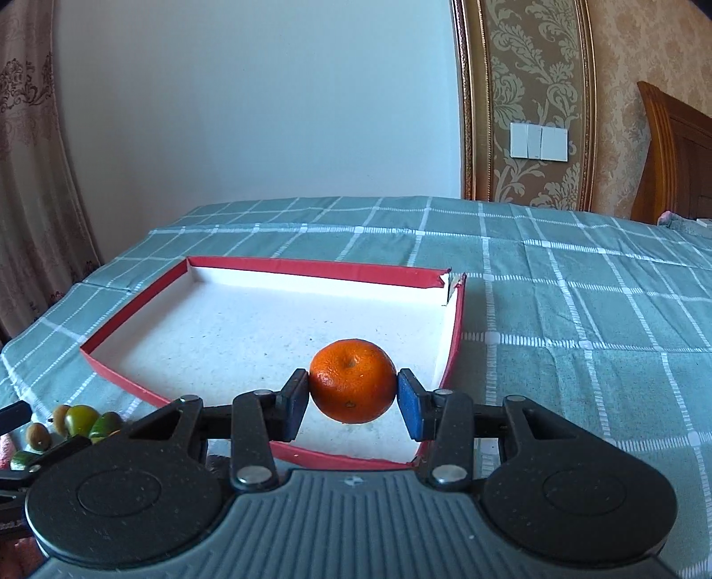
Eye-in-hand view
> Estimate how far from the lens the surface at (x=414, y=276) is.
About 307 millimetres.
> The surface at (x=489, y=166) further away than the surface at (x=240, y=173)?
No.
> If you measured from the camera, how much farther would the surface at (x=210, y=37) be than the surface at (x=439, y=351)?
About 379 millimetres.
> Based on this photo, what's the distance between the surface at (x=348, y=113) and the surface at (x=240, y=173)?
About 335 millimetres.
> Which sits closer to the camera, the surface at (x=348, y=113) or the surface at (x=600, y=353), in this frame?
The surface at (x=600, y=353).
